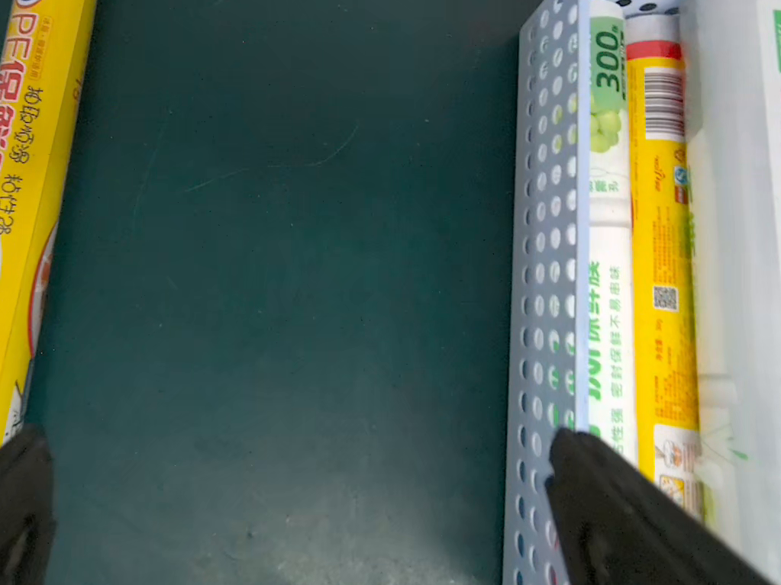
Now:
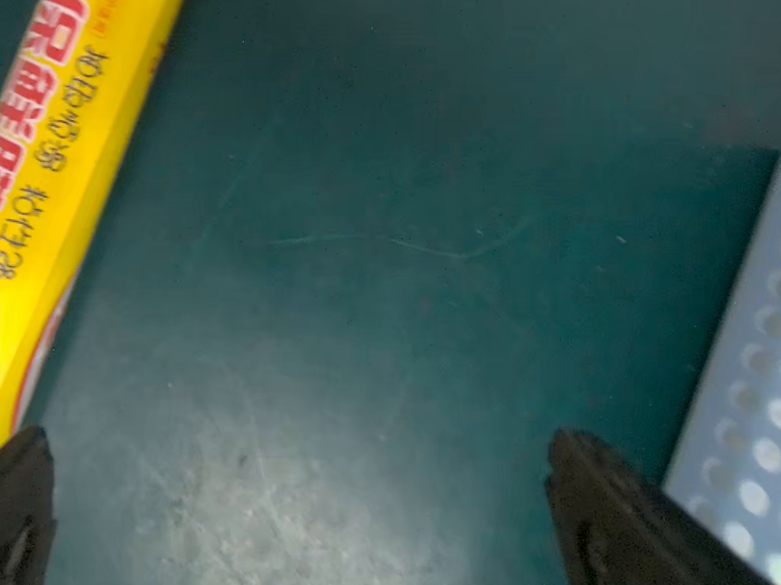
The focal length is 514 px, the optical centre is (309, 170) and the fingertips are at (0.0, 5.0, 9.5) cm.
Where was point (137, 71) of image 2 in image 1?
[64, 97]
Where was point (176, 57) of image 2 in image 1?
[93, 93]
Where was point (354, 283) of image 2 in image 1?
[249, 201]
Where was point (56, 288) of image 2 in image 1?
[41, 236]
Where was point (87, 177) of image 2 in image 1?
[46, 163]
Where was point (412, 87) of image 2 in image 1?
[255, 66]
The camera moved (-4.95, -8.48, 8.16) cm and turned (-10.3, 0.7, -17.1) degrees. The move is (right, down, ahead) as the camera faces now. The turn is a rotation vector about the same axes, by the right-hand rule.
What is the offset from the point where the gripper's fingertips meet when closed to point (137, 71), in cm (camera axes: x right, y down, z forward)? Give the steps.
In image 1: (64, 97)
Lens distortion: small
With the camera's turn undone = (64, 97) rotated by (10.3, -0.7, 17.1) degrees = (91, -76)
Parallax in y = -76 − 71 = -147 px
Pixels from centre = -76 − 170 = -246 px
Depth = (focal length × move down − pixels from centre × move ahead) ÷ parallax = (514 × (-8.48) − (-246) × 8.16) ÷ (-147) = (-4358.72 − (-2007.36)) ÷ (-147) = -2351.36 ÷ (-147) = 16.0 cm
Right of the camera ≈ -5.4 cm
Down from the camera ≈ -2.9 cm
From the fingertips = (right, down, depth) − fingertips = (-5.4, -2.9, 16.0) − (0.0, 5.0, 9.5) = (-5.4, -7.9, 6.5) cm
Between the fingers? no
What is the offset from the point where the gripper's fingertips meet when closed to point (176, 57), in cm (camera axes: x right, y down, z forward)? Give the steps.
In image 1: (93, 93)
Lens distortion: small
With the camera's turn undone = (93, 93) rotated by (10.3, -0.7, 17.1) degrees = (122, -71)
Parallax in y = -71 − 57 = -128 px
Pixels from centre = -71 − 170 = -241 px
Depth = (focal length × move down − pixels from centre × move ahead) ÷ parallax = (514 × (-8.48) − (-241) × 8.16) ÷ (-128) = (-4358.72 − (-1966.56)) ÷ (-128) = -2392.16 ÷ (-128) = 18.7 cm
Right of the camera ≈ -4.8 cm
Down from the camera ≈ -3.8 cm
From the fingertips = (right, down, depth) − fingertips = (-4.8, -3.8, 18.7) − (0.0, 5.0, 9.5) = (-4.8, -8.8, 9.2) cm
Between the fingers? no
